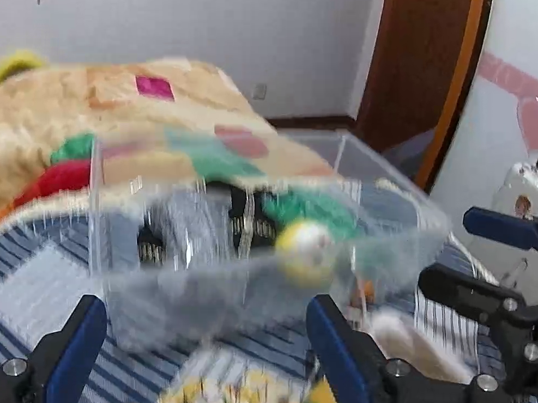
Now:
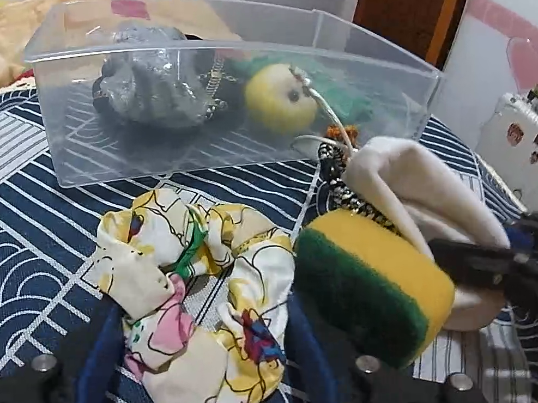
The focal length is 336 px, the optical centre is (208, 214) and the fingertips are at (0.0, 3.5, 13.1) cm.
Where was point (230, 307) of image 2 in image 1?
out of view
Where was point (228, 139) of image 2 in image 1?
[259, 296]
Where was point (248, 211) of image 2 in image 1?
[271, 385]
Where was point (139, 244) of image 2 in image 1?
out of view
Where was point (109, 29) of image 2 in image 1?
[151, 184]
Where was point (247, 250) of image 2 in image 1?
out of view
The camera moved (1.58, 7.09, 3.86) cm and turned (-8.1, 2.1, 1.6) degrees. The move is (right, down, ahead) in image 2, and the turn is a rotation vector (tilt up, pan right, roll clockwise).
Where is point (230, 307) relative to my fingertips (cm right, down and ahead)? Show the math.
Same point in image 1: out of view, so can't triangulate
Depth: about 11.4 cm
Right of the camera: about 0.8 cm
Down from the camera: about 3.3 cm
Offset = (right, down, depth) - fingertips = (0.8, 3.3, 11.4) - (0.0, 3.5, 13.1) = (0.8, -0.2, -1.7) cm
Between the fingers? yes
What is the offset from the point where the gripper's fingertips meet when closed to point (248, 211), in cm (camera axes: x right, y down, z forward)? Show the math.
Same point in image 1: (271, 385)
Lens distortion: too large to triangulate
Depth: about 14.4 cm
Right of the camera = (x - centre x) * depth / focal length = (248 - 208) * 14.4 / 336 = 1.7 cm
Down from the camera = (y - centre y) * depth / focal length = (211 - 214) * 14.4 / 336 = -0.1 cm
Offset = (right, down, depth) - fingertips = (1.7, -0.1, 14.4) - (0.0, 3.5, 13.1) = (1.7, -3.6, 1.3) cm
Between the fingers? no
